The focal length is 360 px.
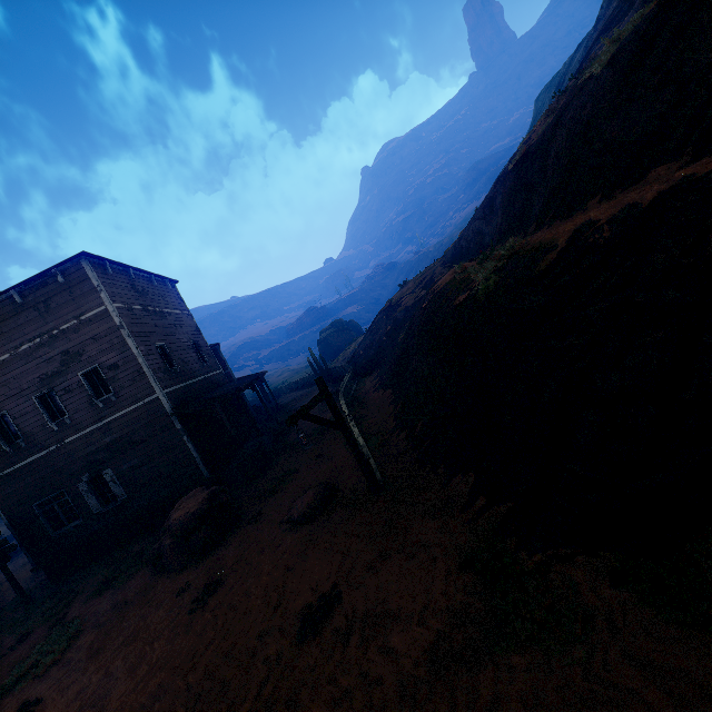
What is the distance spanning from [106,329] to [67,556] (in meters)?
9.68

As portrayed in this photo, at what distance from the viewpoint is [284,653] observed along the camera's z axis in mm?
5492

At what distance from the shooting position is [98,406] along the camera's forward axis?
1436 centimetres

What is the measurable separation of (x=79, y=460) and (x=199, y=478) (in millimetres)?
4826

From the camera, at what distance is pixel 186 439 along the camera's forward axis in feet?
48.2

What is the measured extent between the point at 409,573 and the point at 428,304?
8.01m

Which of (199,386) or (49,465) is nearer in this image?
(49,465)

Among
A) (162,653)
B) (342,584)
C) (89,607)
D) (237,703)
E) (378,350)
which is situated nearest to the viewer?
(237,703)

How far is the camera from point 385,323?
28.3 m

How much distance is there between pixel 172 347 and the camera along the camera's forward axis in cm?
1750

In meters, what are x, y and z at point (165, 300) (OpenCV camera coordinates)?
(-10.37, -2.99, 19.34)

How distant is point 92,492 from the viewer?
14.6 meters

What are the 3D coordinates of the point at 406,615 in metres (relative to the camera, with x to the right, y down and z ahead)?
(0.70, 3.59, 4.92)

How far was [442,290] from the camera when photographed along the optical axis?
10.9m

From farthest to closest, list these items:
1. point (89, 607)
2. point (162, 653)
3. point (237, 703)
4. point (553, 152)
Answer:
point (89, 607)
point (553, 152)
point (162, 653)
point (237, 703)

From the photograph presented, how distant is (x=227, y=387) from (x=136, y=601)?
973cm

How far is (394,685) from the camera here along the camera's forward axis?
427 cm

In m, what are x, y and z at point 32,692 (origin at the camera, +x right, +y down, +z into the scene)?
(-7.11, 7.41, 7.84)

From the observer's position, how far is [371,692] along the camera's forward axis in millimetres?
4328

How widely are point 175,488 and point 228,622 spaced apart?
945cm

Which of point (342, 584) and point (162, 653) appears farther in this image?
point (162, 653)

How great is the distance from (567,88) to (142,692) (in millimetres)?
26402

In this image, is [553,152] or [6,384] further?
[6,384]
